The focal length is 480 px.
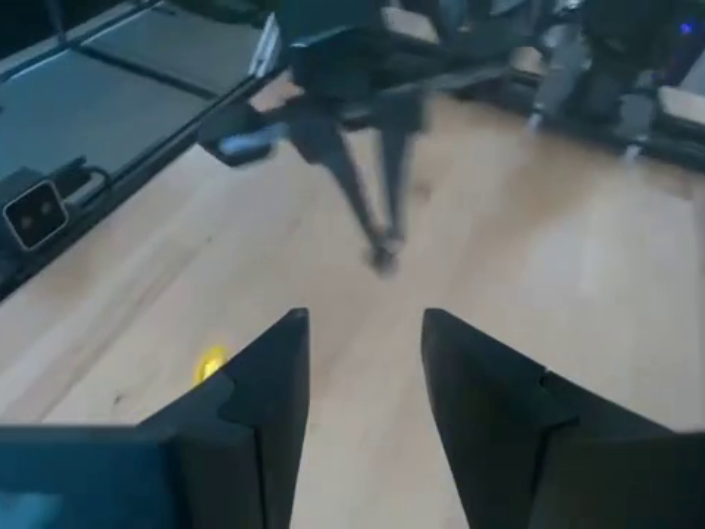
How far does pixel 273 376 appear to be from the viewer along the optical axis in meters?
0.073

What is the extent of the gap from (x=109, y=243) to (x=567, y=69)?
494 millimetres

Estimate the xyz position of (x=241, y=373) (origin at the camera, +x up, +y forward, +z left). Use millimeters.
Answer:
(-17, 73, 17)

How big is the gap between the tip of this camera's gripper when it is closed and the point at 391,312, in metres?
0.253

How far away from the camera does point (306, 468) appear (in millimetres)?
278

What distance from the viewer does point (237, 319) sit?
33.6cm

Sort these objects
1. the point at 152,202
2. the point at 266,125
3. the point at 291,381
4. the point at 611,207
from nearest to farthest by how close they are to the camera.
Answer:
the point at 291,381 < the point at 266,125 < the point at 152,202 < the point at 611,207

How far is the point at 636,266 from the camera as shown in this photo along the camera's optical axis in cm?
43.0

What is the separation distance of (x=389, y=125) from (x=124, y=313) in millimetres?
221

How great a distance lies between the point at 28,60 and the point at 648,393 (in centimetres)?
250.9

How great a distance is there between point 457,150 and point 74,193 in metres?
0.368

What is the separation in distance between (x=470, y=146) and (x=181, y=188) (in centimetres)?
30.3

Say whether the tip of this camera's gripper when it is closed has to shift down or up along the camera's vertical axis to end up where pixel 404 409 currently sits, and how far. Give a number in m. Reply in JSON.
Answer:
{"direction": "down", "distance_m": 0.075}

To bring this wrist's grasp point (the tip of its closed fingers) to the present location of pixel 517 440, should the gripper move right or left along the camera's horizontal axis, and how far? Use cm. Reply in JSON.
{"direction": "right", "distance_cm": 2.0}

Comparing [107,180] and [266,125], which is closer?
[266,125]

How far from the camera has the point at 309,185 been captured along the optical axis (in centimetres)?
44.3

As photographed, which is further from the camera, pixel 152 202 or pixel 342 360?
pixel 152 202

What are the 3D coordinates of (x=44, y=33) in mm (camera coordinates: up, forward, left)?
(1034, 2022, 1375)

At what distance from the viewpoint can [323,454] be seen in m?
0.285

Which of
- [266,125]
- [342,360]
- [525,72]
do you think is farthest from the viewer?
[525,72]

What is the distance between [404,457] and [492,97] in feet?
1.484

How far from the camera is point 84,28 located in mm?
2164

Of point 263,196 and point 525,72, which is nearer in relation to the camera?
point 263,196

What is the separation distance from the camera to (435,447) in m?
0.298

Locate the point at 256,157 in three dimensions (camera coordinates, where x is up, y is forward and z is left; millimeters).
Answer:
(70, 312, 64)

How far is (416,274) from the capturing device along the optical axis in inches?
15.33

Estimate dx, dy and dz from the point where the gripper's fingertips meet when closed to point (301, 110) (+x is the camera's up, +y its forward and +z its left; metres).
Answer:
(0.104, 0.156, 0.032)
